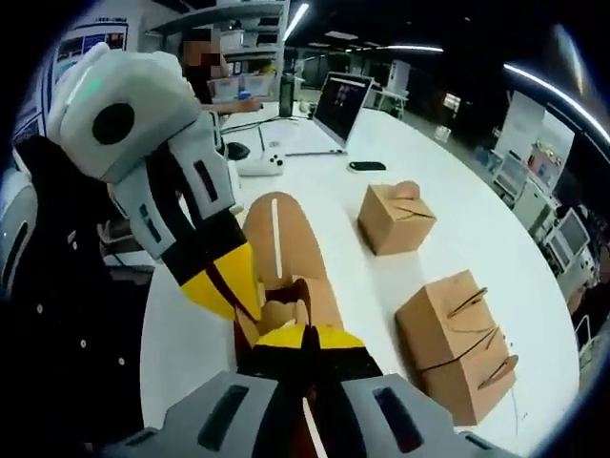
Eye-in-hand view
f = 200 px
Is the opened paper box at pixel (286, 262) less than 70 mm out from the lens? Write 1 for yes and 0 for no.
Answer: 0
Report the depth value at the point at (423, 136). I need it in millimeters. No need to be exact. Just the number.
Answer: 983
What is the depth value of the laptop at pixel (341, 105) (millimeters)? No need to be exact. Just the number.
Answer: 582
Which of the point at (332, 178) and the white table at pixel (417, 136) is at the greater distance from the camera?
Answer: white table at pixel (417, 136)
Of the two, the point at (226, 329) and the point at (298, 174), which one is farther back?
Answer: point at (298, 174)
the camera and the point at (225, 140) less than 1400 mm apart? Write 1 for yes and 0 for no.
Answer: 1
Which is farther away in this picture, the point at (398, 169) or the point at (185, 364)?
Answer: point at (398, 169)
